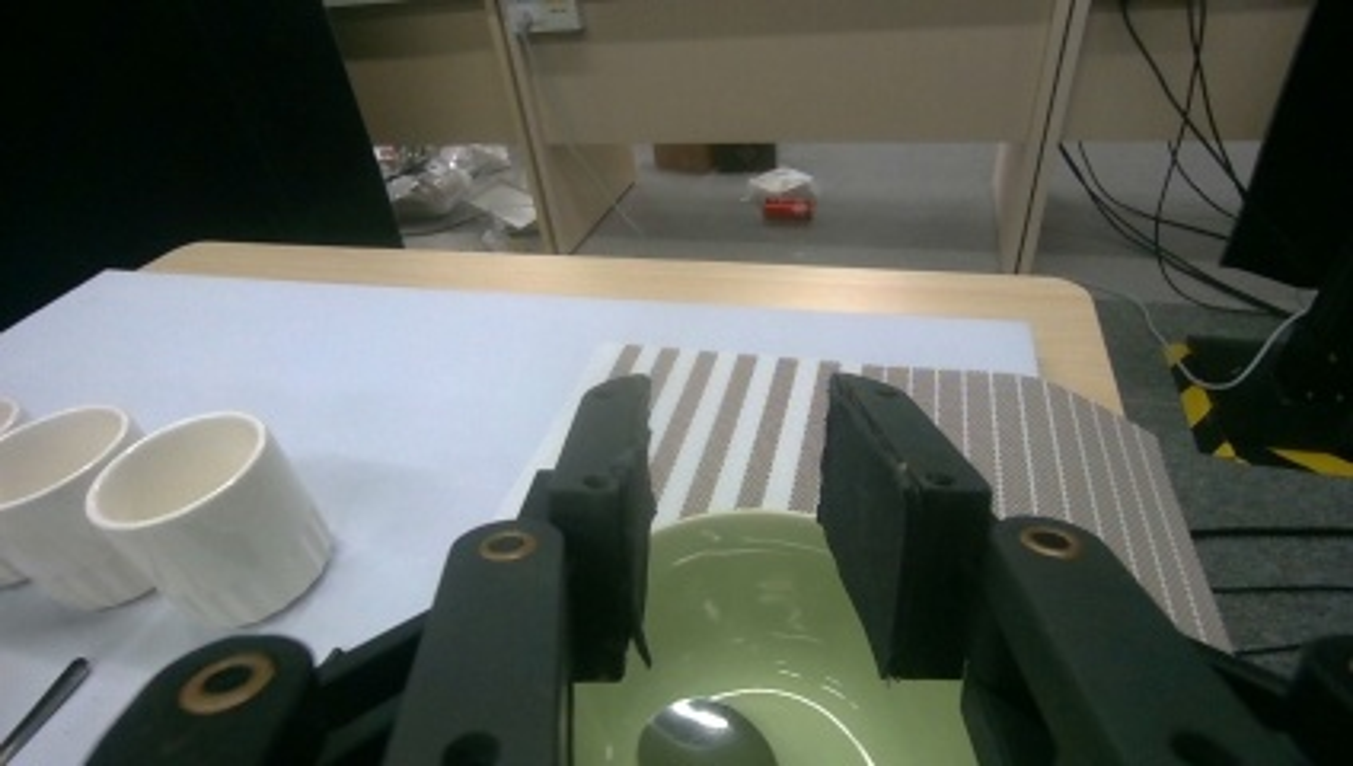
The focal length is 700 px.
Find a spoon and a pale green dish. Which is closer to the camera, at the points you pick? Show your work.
Spoon: pixel (697, 732), depth ~ 19.8 cm
Pale green dish: pixel (757, 646), depth ~ 22.4 cm
Depths: 19.8 < 22.4
Closer to the camera: spoon
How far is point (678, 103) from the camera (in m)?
1.612
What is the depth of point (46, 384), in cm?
46.0
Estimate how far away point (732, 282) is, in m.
0.487
